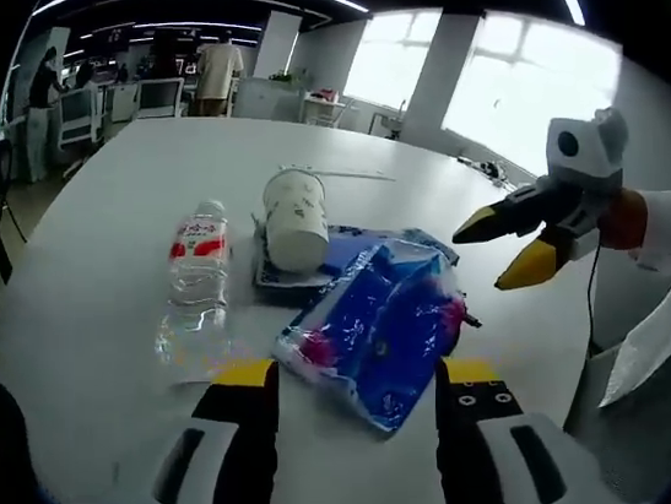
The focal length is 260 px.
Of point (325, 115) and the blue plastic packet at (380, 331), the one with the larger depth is point (325, 115).
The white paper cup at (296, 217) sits 0.21 m from the camera.
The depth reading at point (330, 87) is 4.38 m.
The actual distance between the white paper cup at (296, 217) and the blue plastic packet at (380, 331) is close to 0.11 m.
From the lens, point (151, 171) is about 0.36 m away.
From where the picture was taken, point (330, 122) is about 2.71 m away.
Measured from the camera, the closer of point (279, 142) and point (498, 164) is point (279, 142).
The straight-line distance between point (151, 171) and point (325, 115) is 3.35 m.
